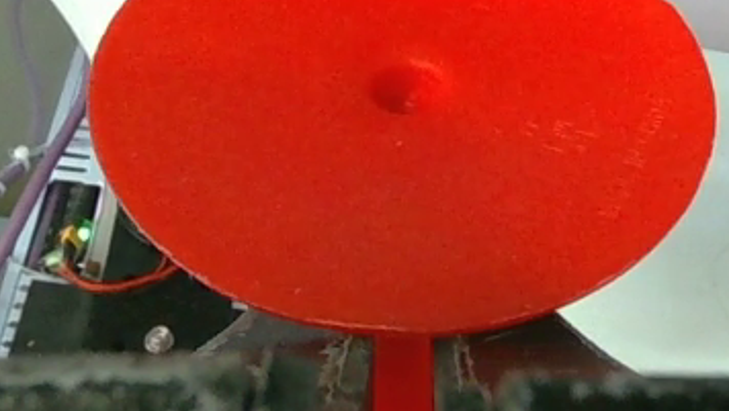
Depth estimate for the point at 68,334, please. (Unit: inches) roughly 18.2in
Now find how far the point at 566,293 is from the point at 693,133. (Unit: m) roughly 0.026m
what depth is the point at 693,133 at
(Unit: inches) roughly 3.8in
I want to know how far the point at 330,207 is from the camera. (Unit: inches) roughly 3.7in
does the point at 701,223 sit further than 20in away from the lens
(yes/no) yes
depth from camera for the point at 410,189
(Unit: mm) roughly 95mm
